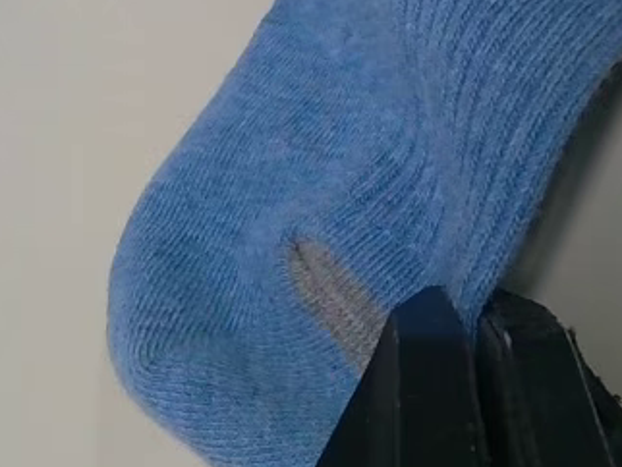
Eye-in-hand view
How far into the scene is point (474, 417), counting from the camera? 6.7cm
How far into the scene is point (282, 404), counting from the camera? 10.7cm
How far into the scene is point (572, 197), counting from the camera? 9.4cm
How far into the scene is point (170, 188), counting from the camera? 13.2cm
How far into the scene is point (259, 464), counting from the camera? 10.5cm
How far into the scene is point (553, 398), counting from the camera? 6.8cm
